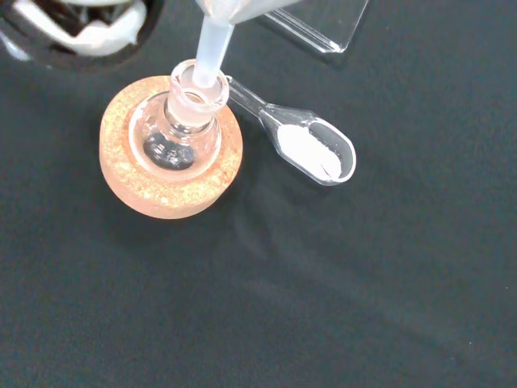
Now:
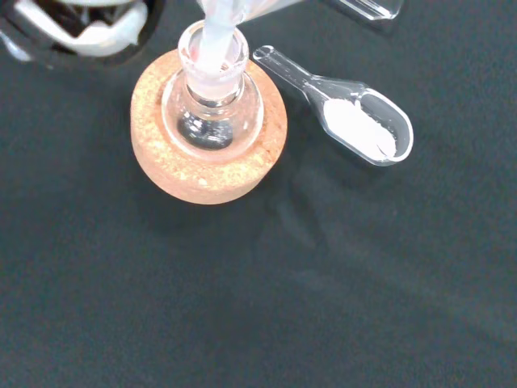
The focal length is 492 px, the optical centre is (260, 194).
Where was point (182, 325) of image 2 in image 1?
[142, 329]
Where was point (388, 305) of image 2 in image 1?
[330, 310]
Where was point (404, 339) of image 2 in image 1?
[343, 341]
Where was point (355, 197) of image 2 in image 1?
[303, 213]
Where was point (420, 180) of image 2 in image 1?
[362, 198]
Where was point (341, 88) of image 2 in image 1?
[292, 116]
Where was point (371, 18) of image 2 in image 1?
[323, 51]
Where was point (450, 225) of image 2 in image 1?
[388, 239]
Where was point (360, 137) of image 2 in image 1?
[309, 159]
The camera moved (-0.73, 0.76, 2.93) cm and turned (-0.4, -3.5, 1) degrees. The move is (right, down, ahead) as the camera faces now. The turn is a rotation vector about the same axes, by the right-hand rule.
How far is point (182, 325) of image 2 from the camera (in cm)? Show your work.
Match in image 1: (142, 329)
Lens distortion: small
With the camera's turn undone = (142, 329) rotated by (0.4, 3.5, -1) degrees = (176, 325)
Parallax in x = 176 − 182 = -6 px, too small to triangulate
Depth ≈ 24.3 cm
